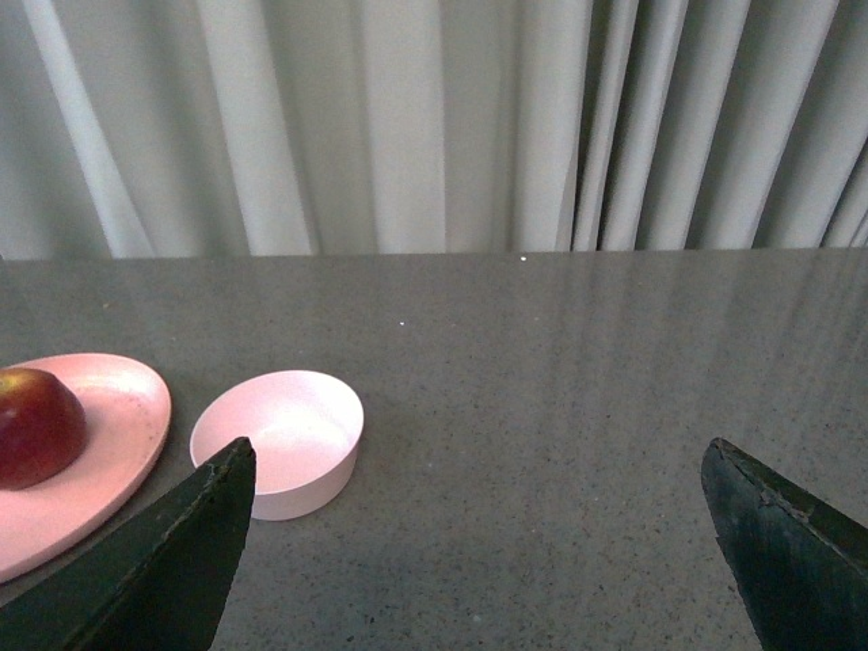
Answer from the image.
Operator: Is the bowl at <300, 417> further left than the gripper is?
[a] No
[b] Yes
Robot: b
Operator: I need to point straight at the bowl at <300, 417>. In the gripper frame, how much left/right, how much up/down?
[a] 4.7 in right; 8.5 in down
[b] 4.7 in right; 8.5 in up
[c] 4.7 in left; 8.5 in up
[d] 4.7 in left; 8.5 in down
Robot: d
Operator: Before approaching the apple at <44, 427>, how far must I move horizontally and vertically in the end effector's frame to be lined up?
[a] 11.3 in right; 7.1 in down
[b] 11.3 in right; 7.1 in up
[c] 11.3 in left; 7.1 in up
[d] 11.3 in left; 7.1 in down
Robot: d
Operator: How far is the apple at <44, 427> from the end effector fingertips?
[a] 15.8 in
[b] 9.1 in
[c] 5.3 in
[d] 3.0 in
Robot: a
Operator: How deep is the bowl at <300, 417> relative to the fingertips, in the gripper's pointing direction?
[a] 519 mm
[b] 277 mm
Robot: b
